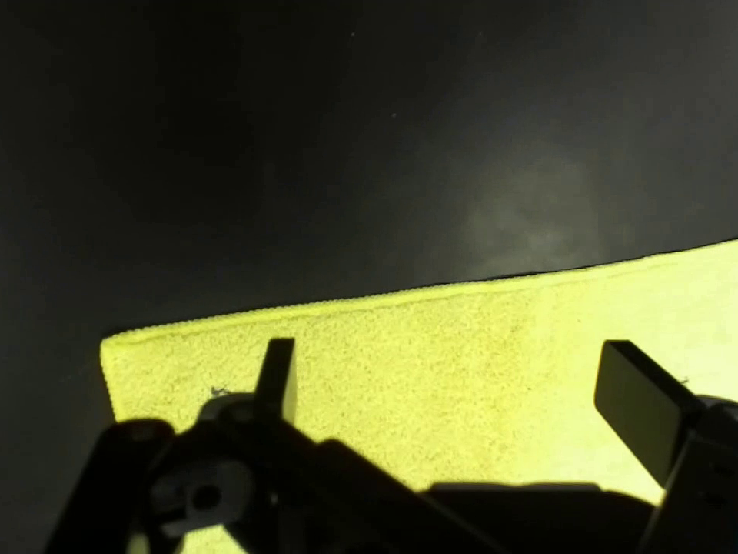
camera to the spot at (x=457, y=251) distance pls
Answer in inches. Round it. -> Estimated at 11 inches.
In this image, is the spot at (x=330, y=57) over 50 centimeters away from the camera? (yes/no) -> no
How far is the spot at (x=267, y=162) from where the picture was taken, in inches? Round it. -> I'd estimate 9 inches.
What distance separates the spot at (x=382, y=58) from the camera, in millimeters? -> About 234 millimeters from the camera.
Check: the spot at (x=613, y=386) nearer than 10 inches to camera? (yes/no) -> yes
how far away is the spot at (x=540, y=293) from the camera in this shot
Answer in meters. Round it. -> That's 0.29 meters.
